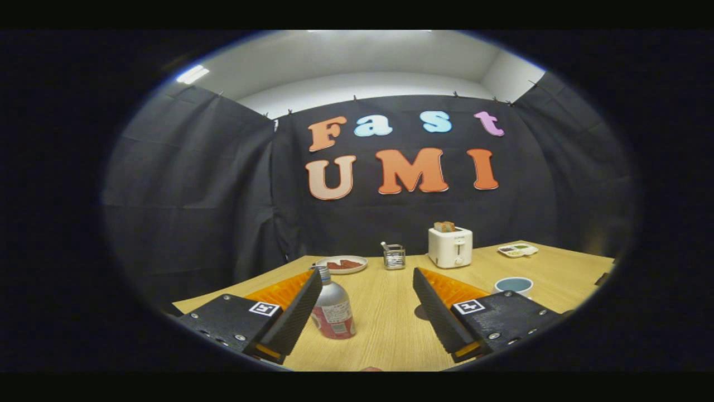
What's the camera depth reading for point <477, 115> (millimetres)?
800

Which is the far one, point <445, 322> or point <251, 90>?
point <251, 90>

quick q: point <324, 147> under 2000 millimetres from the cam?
yes

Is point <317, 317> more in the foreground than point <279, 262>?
yes

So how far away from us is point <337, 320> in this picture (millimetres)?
250

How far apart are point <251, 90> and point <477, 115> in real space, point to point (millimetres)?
2040

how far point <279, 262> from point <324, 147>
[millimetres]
856

